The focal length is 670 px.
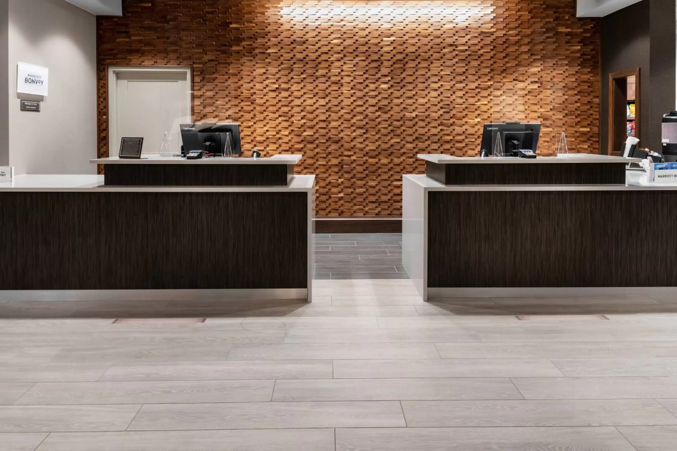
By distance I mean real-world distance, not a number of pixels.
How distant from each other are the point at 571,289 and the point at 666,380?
1.86m

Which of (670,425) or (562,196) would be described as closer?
(670,425)

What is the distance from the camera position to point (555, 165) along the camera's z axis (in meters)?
5.13

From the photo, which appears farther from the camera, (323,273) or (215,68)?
(215,68)

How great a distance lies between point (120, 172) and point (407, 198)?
2.52 meters

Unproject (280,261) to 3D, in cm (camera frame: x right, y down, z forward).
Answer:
(-44, 27, 504)

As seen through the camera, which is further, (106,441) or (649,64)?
(649,64)

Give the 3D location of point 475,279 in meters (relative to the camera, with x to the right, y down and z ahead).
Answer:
(1.05, 0.41, 5.13)

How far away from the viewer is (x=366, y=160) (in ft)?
30.3

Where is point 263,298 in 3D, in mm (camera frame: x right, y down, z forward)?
(-569, 559, 5090)

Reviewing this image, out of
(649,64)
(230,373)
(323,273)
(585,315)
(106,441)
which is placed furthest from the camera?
(649,64)

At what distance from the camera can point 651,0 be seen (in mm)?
7948

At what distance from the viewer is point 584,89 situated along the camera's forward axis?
9.19 meters

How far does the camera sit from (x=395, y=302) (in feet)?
16.7

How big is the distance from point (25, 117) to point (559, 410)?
6.19 m

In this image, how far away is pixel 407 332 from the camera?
425 cm

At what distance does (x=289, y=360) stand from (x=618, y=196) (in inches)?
115

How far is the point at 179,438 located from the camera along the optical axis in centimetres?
265

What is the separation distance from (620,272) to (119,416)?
388cm

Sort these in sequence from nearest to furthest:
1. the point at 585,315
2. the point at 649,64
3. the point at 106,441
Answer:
the point at 106,441
the point at 585,315
the point at 649,64

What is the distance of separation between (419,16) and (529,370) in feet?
21.5

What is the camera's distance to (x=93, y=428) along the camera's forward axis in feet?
9.02

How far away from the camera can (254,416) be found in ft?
9.42
